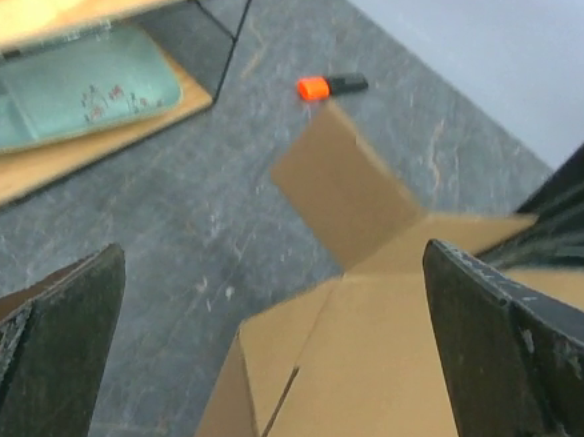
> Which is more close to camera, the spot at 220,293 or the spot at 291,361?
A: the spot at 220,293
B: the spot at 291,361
B: the spot at 291,361
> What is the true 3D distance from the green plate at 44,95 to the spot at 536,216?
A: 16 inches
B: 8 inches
A: 16 inches
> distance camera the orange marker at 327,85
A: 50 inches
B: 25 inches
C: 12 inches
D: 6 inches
B: 25 inches
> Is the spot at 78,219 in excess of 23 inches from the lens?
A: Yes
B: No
B: No
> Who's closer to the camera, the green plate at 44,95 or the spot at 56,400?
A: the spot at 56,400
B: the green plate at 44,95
A: the spot at 56,400
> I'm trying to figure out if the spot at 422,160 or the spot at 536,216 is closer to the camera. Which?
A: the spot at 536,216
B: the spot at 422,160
A: the spot at 536,216
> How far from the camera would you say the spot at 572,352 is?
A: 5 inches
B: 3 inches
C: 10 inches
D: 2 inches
B: 3 inches
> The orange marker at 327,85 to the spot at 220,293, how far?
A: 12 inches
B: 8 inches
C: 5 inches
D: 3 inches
A: 12 inches
